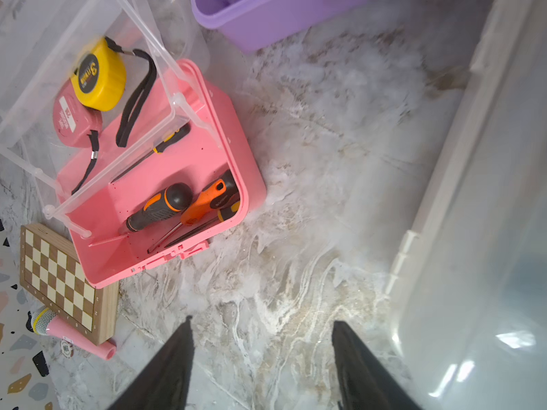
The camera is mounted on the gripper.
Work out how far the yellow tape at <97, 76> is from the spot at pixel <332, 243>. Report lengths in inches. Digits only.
10.9
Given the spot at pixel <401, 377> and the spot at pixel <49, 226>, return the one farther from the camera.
spot at pixel <49, 226>
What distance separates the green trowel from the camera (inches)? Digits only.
Not in frame
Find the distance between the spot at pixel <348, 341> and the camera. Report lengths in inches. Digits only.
3.2
